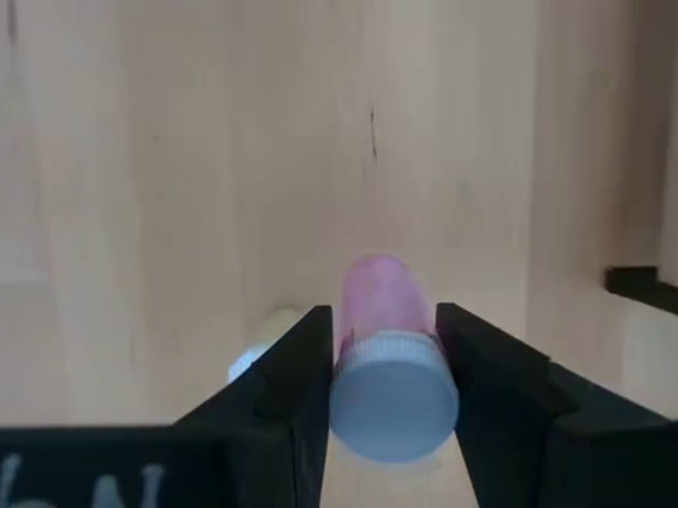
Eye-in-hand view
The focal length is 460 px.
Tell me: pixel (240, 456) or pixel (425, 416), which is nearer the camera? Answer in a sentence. Measured from the camera, the closer of pixel (240, 456) and pixel (425, 416) is pixel (240, 456).
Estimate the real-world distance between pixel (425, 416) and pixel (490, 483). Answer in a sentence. Between pixel (425, 416) and pixel (490, 483), the distance is 0.015 m.
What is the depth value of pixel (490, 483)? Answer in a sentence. From the viewpoint of this photo, pixel (490, 483) is 0.076 m away.
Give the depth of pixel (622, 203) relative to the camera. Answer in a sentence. Relative to the camera, pixel (622, 203) sits at a depth of 0.208 m.
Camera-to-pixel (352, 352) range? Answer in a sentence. Pixel (352, 352) appears at a camera distance of 0.085 m.
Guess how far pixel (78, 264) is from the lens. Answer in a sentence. The camera's distance to pixel (78, 264) comes out to 0.223 m.
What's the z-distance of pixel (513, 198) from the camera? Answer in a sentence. From the lens, pixel (513, 198) is about 0.210 m away.
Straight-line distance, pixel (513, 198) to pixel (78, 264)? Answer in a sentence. The segment joining pixel (513, 198) and pixel (78, 264) has a length of 0.211 m.
